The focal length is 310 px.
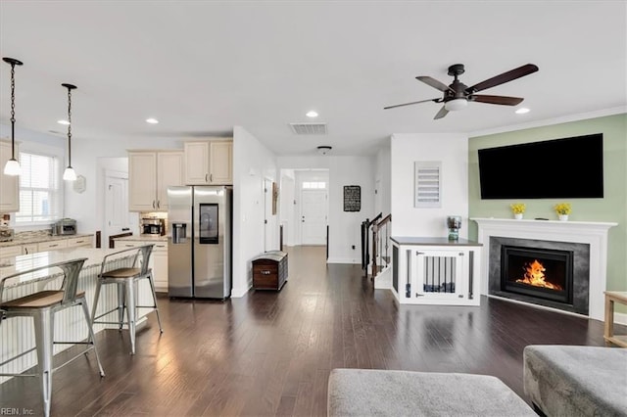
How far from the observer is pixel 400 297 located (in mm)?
4527

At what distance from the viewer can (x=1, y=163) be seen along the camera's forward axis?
4.27 metres

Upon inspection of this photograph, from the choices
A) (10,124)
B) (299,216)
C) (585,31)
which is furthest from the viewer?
(299,216)

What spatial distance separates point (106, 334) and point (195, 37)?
313 centimetres

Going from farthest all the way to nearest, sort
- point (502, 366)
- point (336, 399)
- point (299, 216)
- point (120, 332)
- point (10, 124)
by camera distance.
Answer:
point (299, 216) > point (10, 124) > point (120, 332) > point (502, 366) > point (336, 399)

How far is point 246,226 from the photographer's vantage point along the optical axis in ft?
16.8

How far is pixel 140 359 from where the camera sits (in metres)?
2.79

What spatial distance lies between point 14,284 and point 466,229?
550 cm

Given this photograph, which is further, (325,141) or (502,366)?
(325,141)

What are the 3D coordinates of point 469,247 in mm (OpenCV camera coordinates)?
(2224, 551, 4434)

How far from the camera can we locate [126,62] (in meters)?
2.63

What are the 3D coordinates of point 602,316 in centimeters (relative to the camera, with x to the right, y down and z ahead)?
(358, 134, 386)

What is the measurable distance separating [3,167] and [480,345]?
636 centimetres

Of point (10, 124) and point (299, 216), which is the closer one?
point (10, 124)

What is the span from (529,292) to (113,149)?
7274 mm

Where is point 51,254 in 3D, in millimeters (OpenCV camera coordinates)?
(-2483, 441, 2951)

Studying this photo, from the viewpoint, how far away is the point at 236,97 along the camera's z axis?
11.4 ft

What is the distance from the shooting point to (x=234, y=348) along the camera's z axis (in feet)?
9.91

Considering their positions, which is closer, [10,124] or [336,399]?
[336,399]

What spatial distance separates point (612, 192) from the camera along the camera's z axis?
3869 mm

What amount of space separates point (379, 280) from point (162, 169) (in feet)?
13.7

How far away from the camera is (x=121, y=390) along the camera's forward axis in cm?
233

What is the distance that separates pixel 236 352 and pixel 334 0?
9.65 feet
